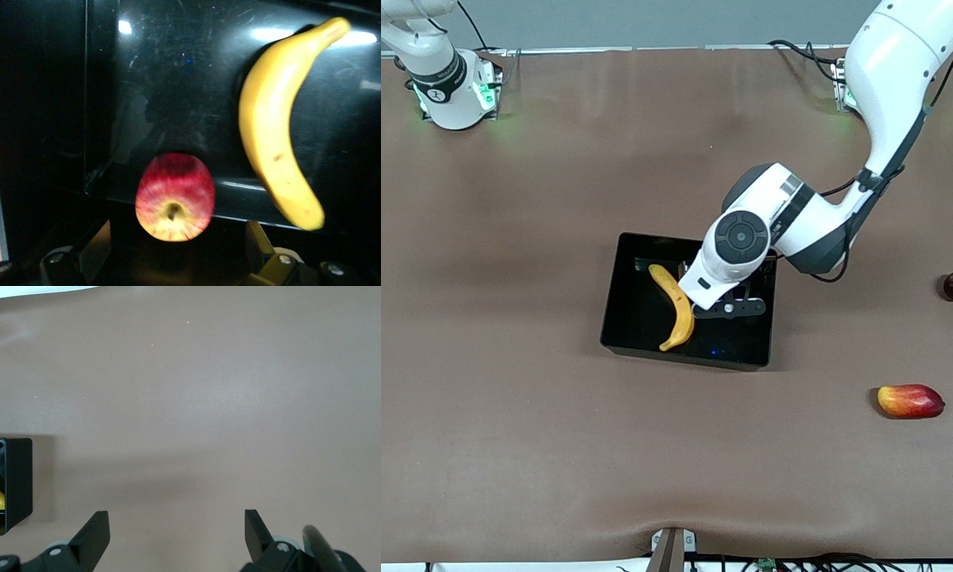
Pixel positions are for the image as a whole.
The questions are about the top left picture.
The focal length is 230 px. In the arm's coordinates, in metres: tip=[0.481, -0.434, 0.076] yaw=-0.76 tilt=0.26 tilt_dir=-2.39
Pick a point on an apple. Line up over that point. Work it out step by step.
Apple: pixel (174, 196)
Going straight down, the gripper lands at: (179, 220)
Offset right in the image: about -0.002 m
Offset up in the image: about 0.021 m
Image right, in the arm's axes = (cos(yaw), sin(yaw)) = (cos(-0.76), sin(-0.76)) = (0.725, -0.689)
Image up, in the arm's axes = (-sin(yaw), cos(yaw)) = (0.689, 0.725)
Move = offset right * image right + offset up * image up = -0.002 * (0.725, -0.689) + 0.021 * (0.689, 0.725) = (0.013, 0.017) m
Goal = tip + move = (0.481, -0.434) + (0.013, 0.017) = (0.494, -0.417) m
Distance to move = sqrt(0.013^2 + 0.017^2) = 0.021 m
Lined up already (within 0.02 m)? 0.021 >= 0.02, so no
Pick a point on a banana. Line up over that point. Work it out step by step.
Banana: pixel (273, 119)
Going straight down, the gripper lands at: (179, 220)
Offset right in the image: about 0.075 m
Offset up in the image: about 0.071 m
Image right, in the arm's axes = (cos(yaw), sin(yaw)) = (cos(-0.76), sin(-0.76)) = (0.725, -0.689)
Image up, in the arm's axes = (-sin(yaw), cos(yaw)) = (0.689, 0.725)
Move = offset right * image right + offset up * image up = 0.075 * (0.725, -0.689) + 0.071 * (0.689, 0.725) = (0.103, 0.000) m
Goal = tip + move = (0.481, -0.434) + (0.103, 0.000) = (0.584, -0.434) m
Distance to move = sqrt(0.103^2 + 0.000^2) = 0.103 m
Lined up already (within 0.02 m)? 0.103 >= 0.02, so no
